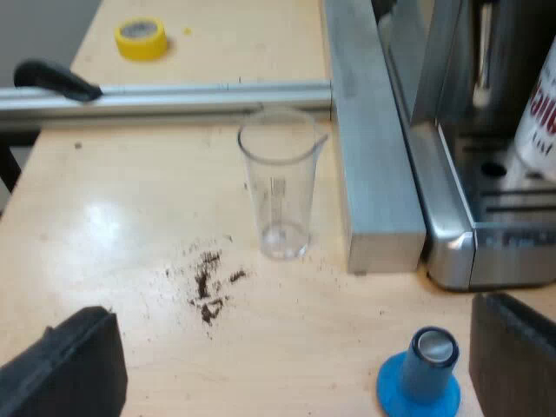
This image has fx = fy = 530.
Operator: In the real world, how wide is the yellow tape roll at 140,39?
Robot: 6cm
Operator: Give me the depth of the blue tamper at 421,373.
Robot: 28cm
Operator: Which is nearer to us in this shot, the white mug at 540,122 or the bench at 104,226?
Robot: the white mug
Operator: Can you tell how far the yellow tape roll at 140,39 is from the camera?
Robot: 58cm
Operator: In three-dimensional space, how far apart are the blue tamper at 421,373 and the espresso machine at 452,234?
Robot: 11cm
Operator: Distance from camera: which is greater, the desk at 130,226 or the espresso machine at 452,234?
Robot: the desk
